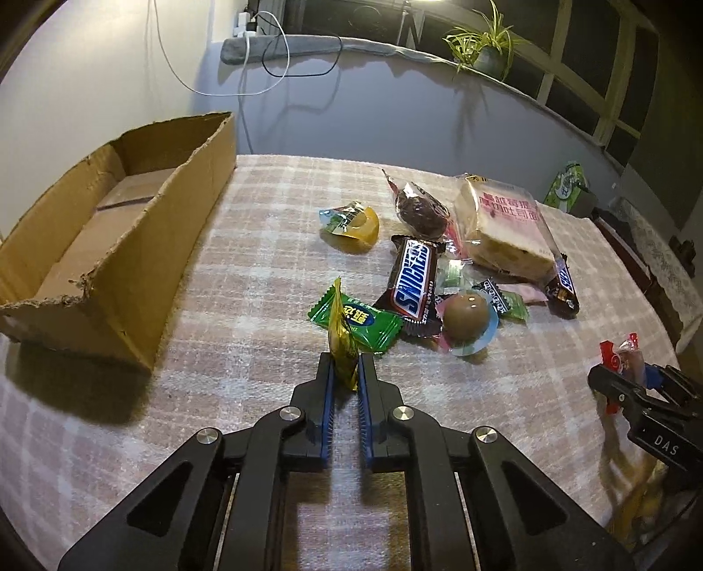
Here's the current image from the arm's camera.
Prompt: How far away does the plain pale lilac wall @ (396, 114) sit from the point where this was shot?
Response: 59cm

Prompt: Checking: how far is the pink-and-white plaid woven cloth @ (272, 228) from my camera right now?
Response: 19cm

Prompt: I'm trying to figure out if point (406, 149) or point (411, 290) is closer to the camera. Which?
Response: point (411, 290)

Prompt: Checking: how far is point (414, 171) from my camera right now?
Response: 31cm

